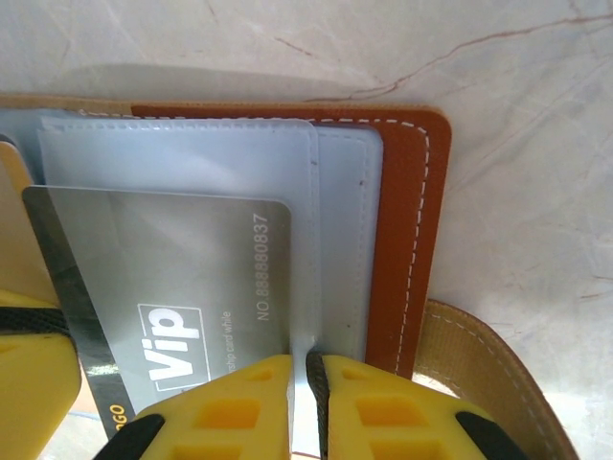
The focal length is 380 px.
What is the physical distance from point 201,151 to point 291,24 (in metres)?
0.027

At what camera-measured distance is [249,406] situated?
6.8cm

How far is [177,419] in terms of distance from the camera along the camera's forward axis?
0.061 m

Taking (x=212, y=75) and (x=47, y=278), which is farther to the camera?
(x=47, y=278)

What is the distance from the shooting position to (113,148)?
0.234 feet

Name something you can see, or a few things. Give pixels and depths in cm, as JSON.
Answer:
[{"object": "silver card", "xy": [182, 259], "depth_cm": 7.9}, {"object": "holder", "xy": [407, 192], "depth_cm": 6.7}]

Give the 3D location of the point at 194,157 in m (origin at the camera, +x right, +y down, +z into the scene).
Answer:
(-0.020, -0.013, 0.069)

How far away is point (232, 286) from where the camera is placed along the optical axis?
81 mm

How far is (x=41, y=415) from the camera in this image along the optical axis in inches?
3.12

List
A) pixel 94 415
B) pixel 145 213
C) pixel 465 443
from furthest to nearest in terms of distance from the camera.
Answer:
pixel 94 415 → pixel 145 213 → pixel 465 443

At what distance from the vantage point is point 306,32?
0.063 meters

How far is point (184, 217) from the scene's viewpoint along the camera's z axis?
7.5 centimetres

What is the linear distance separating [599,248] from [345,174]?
0.162 feet

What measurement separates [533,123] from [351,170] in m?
0.031

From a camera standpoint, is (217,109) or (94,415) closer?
(217,109)

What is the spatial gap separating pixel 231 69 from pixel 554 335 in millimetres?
86

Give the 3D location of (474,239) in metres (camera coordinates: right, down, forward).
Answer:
(0.034, 0.002, 0.074)

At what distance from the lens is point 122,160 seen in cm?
7.2
